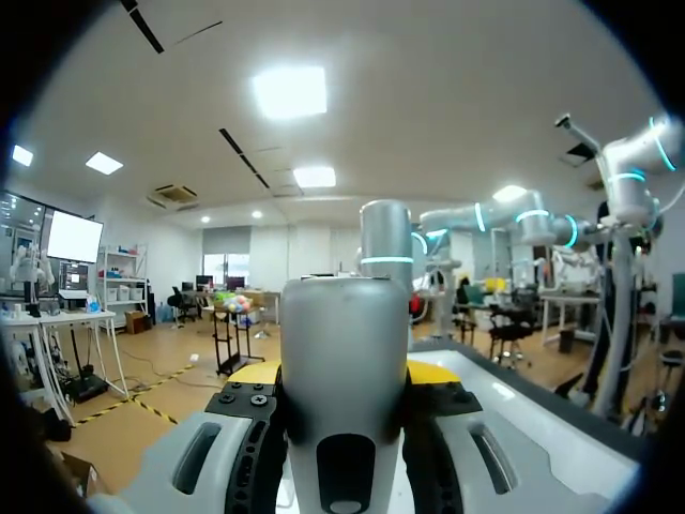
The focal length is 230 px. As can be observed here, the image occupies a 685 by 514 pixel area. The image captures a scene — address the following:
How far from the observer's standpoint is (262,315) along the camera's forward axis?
5.229 metres

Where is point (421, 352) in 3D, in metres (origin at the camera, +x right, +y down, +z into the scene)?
(0.263, 0.316, 0.742)

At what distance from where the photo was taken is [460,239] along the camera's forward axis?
521.9 centimetres

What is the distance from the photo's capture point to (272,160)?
8.918 ft

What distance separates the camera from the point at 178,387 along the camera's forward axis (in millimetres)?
1459

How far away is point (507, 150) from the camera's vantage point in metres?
2.152

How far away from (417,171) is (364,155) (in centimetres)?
93.6

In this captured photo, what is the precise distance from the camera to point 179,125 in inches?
60.62

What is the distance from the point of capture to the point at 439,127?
6.667ft

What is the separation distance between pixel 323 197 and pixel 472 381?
13.249ft

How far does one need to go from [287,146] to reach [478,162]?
2615 millimetres

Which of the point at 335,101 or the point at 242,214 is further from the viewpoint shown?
the point at 242,214

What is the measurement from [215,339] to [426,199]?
4.245m

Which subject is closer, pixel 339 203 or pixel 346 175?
pixel 346 175

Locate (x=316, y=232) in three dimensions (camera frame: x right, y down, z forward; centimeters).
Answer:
(-76.3, -77.1, 540.0)

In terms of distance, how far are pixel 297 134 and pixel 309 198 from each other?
1.894 m

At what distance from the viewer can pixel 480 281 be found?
16.488 ft

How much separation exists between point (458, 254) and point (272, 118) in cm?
503.0

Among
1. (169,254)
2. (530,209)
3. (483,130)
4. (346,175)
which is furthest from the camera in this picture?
(169,254)

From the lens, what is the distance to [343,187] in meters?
3.847

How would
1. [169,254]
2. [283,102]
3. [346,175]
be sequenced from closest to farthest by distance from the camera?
[283,102]
[346,175]
[169,254]

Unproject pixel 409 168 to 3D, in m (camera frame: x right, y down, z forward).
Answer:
(0.912, -1.430, 3.070)

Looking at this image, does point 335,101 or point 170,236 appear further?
point 170,236
